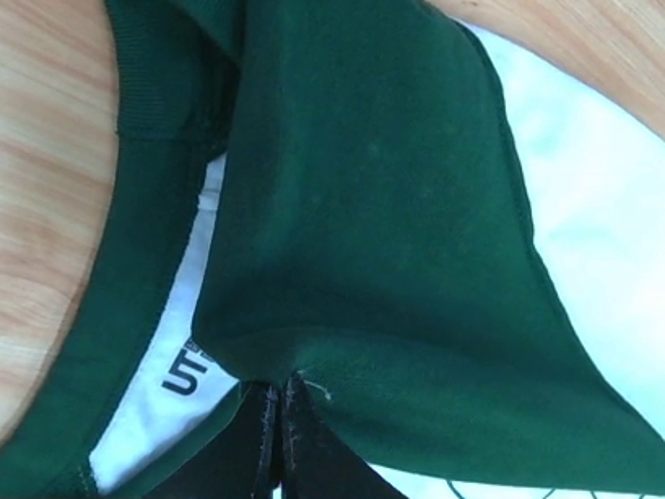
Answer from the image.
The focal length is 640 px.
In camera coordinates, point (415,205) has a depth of 8in.
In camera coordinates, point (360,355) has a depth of 7in.
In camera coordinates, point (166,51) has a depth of 6in.
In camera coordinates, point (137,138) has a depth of 7in.
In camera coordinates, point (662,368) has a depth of 12in.
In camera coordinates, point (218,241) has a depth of 7in.
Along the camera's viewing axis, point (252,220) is 7in out.
